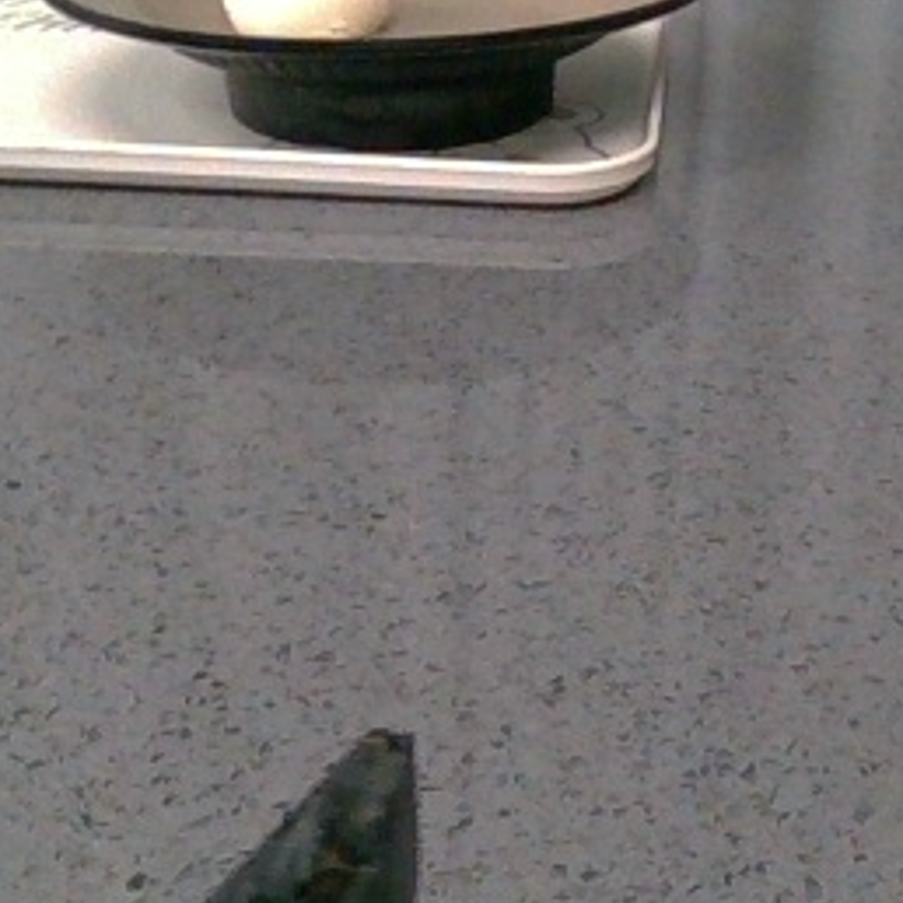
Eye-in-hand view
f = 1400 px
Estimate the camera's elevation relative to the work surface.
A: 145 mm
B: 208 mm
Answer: A: 145 mm
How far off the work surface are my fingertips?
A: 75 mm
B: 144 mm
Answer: A: 75 mm
